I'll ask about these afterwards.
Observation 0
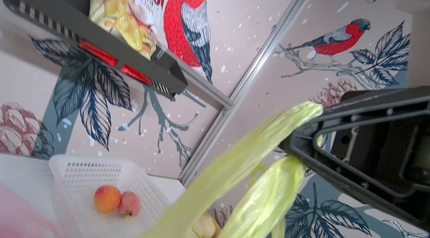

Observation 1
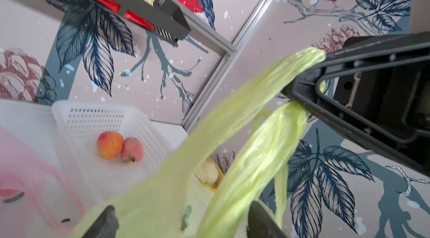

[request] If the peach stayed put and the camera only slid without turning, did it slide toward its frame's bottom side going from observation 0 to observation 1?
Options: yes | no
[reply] yes
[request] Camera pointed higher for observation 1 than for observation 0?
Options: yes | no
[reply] no
